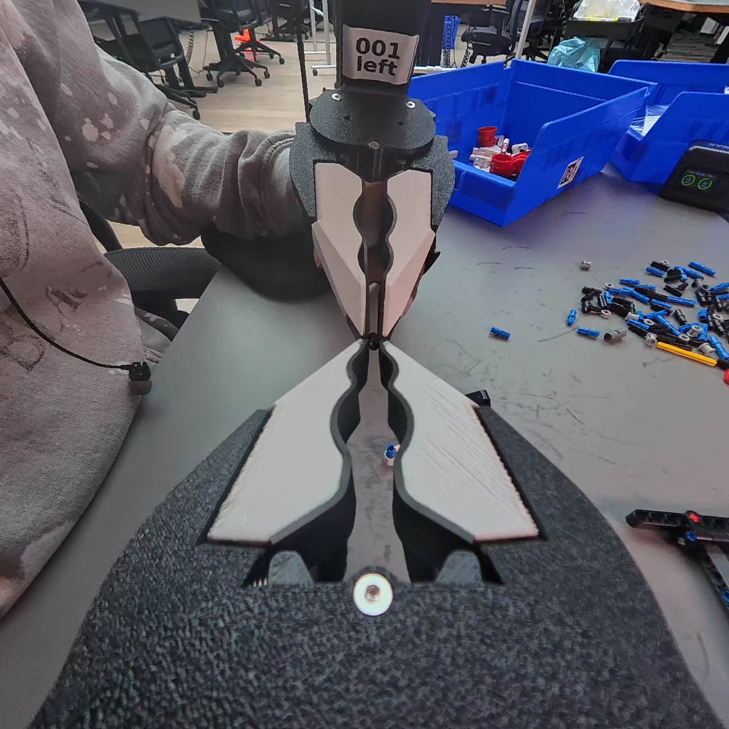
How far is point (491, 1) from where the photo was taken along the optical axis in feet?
6.748

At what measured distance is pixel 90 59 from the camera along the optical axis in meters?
0.265

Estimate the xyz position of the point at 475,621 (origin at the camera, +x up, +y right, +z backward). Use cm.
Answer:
(-3.7, 1.6, -4.7)

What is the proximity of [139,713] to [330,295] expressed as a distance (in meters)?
0.294

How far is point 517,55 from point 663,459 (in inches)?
101.60

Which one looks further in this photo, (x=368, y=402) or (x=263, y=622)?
(x=368, y=402)

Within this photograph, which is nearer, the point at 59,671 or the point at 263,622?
the point at 263,622

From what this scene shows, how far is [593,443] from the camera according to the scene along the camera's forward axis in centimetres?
20.9

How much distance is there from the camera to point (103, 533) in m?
0.179

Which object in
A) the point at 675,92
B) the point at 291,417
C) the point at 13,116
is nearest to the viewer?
the point at 291,417

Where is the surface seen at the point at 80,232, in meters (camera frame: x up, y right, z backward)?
(0.088, -0.189, -0.237)

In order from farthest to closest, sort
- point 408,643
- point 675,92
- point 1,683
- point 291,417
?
1. point 675,92
2. point 1,683
3. point 291,417
4. point 408,643

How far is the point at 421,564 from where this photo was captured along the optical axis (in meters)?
0.165

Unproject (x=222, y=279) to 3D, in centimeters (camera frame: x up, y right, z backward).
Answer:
(7.9, -13.4, -32.9)

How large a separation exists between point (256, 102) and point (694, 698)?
436.8cm

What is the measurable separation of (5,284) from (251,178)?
196 mm

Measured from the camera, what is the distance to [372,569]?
0.158 meters

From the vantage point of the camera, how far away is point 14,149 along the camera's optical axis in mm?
199

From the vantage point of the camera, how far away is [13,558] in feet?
0.507

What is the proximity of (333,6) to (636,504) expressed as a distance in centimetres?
525.6

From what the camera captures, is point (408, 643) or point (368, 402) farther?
point (368, 402)

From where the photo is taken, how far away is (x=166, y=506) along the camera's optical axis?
0.069 metres

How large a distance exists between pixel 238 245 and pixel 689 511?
397 mm
